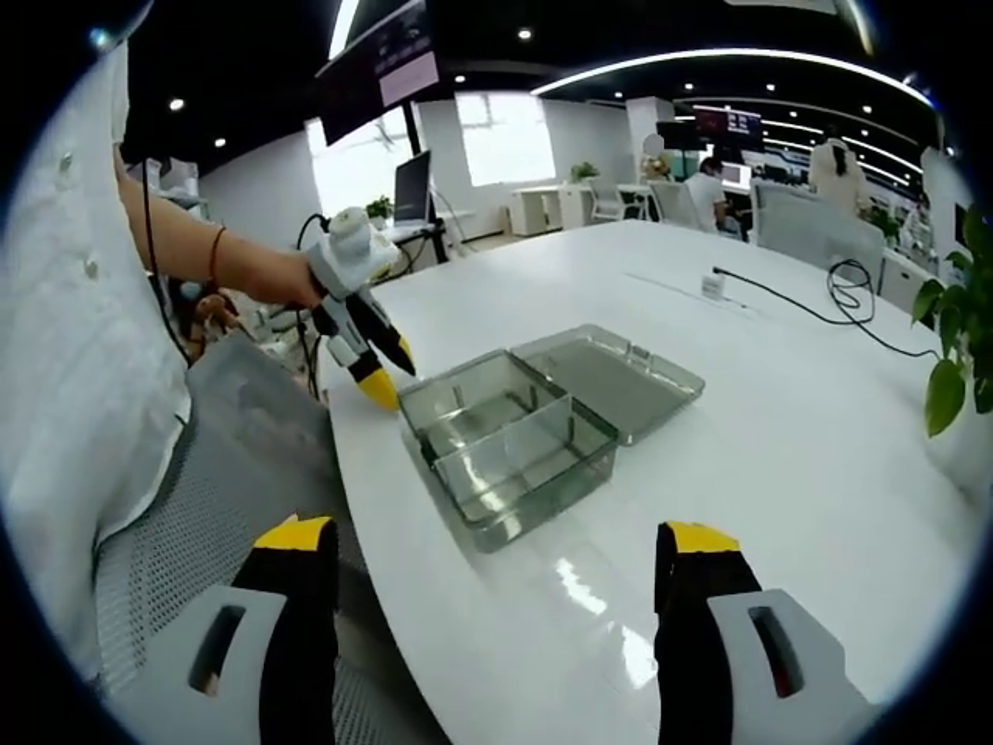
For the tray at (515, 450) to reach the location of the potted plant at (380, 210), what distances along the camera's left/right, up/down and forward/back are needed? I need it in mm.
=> 1235 mm left, 1812 mm up, 2702 mm forward
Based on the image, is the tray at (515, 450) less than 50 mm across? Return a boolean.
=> false
